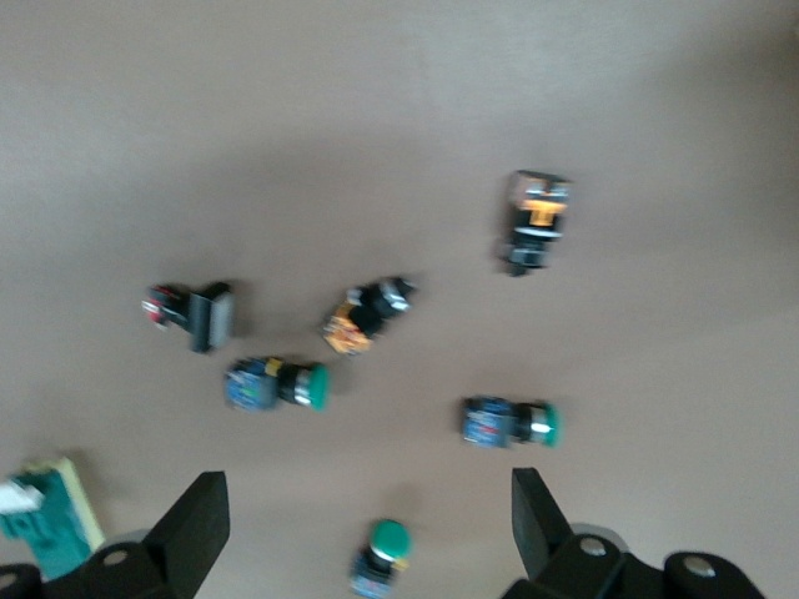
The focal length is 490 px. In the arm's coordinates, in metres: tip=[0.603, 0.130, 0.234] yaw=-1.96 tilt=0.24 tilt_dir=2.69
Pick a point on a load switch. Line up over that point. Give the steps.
Load switch: pixel (48, 527)
Spot straight below the gripper: (389, 280)
Gap right in the picture ≈ -0.303 m
Gap up in the picture ≈ -0.213 m
Picture right, in the arm's axes = (cos(yaw), sin(yaw)) = (cos(-1.96), sin(-1.96)) = (-0.379, -0.925)
Picture up, in the arm's axes = (-sin(yaw), cos(yaw)) = (0.925, -0.379)
Move = gap right × picture right + gap up × picture up = -0.303 × (-0.379, -0.925) + (-0.213) × (0.925, -0.379) = (-0.082, 0.361) m
New position = tip + move = (0.603, 0.130) + (-0.082, 0.361) = (0.521, 0.491) m
Distance to move = √((-0.082)² + 0.361²) = 0.370 m
Lined up to begin with (within 0.02 m)? 0.370 ≥ 0.02, so no
